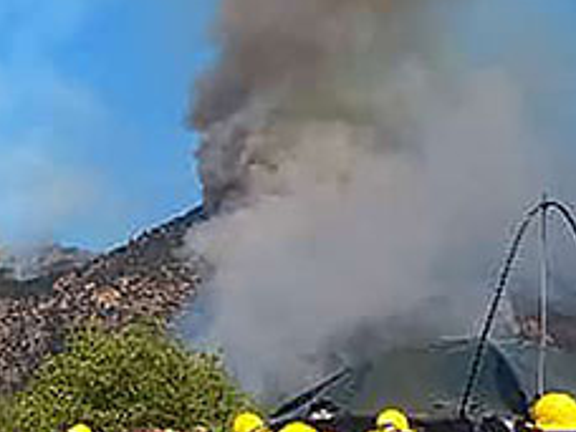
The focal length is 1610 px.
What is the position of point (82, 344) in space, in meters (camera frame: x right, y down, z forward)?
(-3.22, 2.02, 25.04)

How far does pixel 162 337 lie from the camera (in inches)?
1049

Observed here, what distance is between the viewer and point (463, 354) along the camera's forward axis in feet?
60.3

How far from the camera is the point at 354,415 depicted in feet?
57.5

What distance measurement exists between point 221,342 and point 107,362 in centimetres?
1893

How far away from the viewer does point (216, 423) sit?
24.7m

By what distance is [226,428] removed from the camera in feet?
81.5

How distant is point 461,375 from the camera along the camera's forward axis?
58.6 ft

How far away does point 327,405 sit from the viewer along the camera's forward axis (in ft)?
58.9

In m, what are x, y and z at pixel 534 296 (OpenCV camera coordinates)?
(7.70, 2.54, 50.45)

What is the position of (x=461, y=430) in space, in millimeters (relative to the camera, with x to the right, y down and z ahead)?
(1829, 2273, 16986)

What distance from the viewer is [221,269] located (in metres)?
51.2

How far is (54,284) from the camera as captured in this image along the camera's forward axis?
60.5 meters
